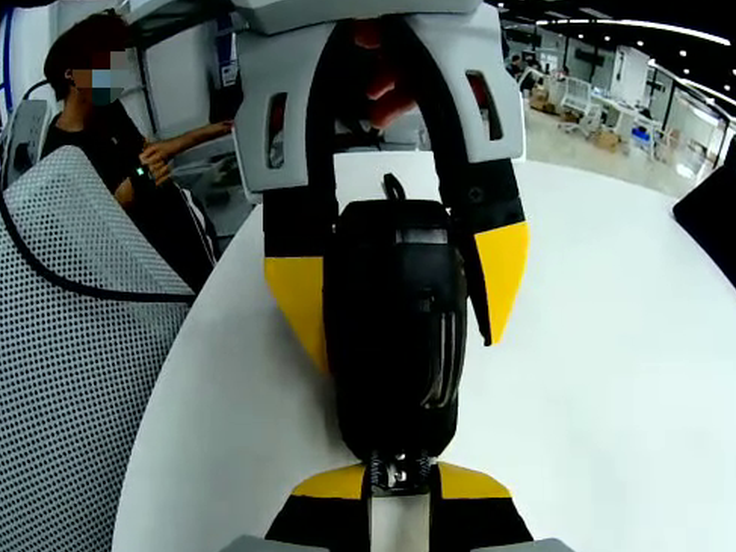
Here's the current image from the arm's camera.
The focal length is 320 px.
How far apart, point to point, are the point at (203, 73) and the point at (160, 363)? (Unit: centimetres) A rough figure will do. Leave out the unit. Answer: 263
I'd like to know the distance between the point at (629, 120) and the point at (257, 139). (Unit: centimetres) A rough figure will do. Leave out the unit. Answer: 403
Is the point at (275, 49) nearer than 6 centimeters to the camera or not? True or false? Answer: False
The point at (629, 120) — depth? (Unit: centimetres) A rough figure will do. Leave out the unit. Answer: 234
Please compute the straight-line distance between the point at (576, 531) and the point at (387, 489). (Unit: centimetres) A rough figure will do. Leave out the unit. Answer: 9
